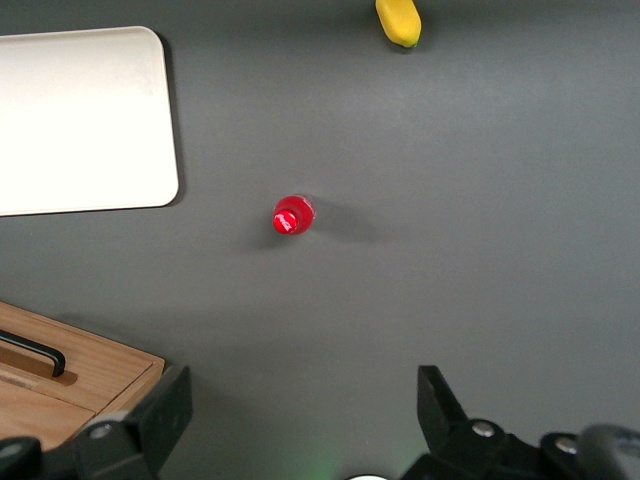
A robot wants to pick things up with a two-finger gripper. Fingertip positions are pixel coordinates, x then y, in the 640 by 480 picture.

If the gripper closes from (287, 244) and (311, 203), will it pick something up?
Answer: Yes

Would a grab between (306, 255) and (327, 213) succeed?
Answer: No

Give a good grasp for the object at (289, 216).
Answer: [[276, 198], [306, 235]]

